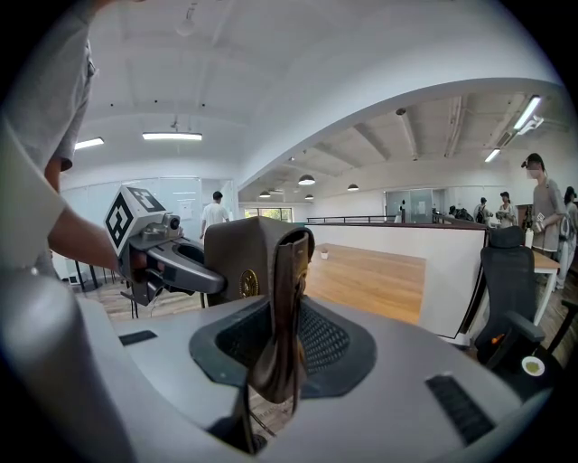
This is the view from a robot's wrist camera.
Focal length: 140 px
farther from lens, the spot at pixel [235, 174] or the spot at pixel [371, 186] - The spot at pixel [371, 186]
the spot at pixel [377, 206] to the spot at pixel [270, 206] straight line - 5.3 m
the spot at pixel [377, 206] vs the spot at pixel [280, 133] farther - The spot at pixel [377, 206]
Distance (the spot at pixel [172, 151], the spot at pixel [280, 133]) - 3.0 m
